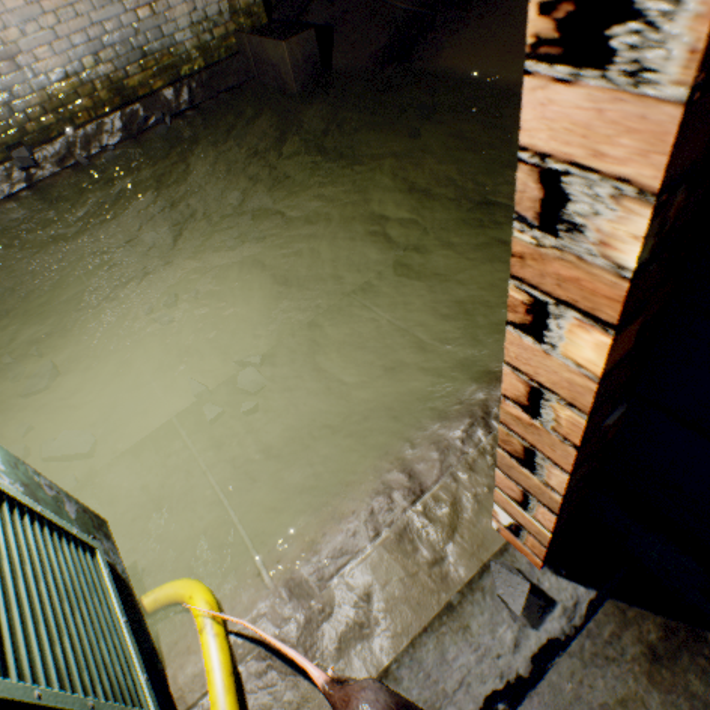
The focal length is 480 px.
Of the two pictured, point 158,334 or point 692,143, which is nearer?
point 692,143

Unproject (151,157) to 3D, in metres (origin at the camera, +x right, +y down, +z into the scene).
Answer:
(-1.90, -1.85, 4.29)

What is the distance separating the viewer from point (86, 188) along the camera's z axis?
410 cm

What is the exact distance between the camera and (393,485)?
5.81 feet

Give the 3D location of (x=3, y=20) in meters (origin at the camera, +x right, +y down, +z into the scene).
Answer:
(-2.73, -2.60, 3.45)

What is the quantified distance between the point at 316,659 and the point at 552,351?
1.19m

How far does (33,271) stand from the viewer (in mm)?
3716

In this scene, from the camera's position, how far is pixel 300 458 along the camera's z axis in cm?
219

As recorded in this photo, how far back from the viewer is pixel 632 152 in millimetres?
517

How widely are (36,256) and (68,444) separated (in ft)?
6.53

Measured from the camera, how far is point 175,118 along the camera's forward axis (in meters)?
4.45

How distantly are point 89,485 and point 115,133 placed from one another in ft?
11.3

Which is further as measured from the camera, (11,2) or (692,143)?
(11,2)

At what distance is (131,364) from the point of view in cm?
308

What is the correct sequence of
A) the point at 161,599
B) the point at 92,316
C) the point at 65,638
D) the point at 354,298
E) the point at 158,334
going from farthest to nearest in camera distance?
the point at 92,316 > the point at 158,334 > the point at 354,298 > the point at 161,599 > the point at 65,638

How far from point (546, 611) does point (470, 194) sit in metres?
2.87

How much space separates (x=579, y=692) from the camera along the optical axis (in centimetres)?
135

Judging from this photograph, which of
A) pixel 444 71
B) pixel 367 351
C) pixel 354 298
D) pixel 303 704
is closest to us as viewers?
pixel 303 704

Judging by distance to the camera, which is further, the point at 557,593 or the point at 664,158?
the point at 557,593

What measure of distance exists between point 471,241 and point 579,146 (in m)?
2.58

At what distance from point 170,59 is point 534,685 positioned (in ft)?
17.2

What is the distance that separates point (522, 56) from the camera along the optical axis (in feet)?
12.1

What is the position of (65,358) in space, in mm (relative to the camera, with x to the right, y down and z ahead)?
(-1994, 18, 3236)
